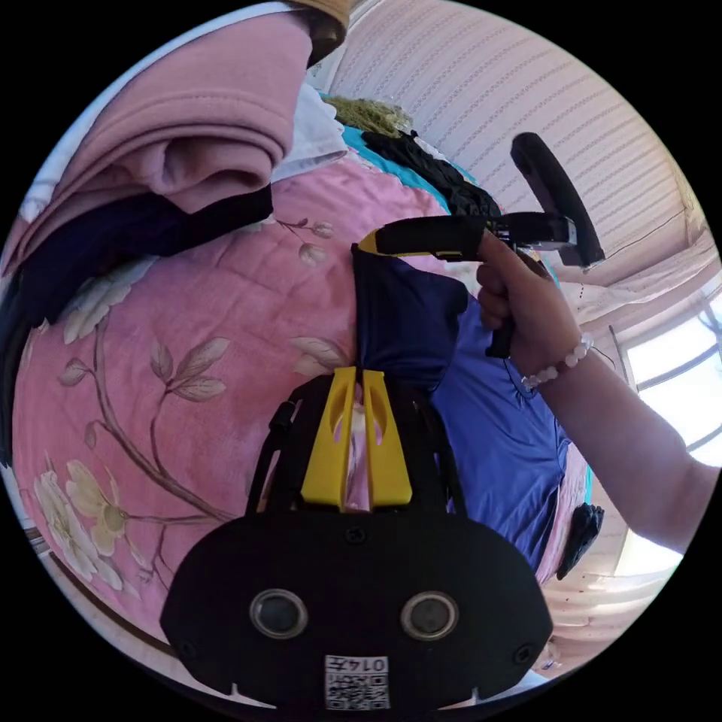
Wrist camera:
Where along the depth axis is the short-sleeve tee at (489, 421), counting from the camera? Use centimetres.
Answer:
It's 26.7 cm away.
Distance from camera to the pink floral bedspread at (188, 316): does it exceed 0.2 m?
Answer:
No.
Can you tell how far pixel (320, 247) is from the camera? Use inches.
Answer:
It's roughly 8.0 in from the lens.
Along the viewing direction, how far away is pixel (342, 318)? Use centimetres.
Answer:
Pixel (342, 318) sits about 19.3 cm away.
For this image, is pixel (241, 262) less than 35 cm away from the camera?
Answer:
Yes.
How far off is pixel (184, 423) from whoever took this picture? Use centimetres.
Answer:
It's roughly 10.8 cm from the lens.
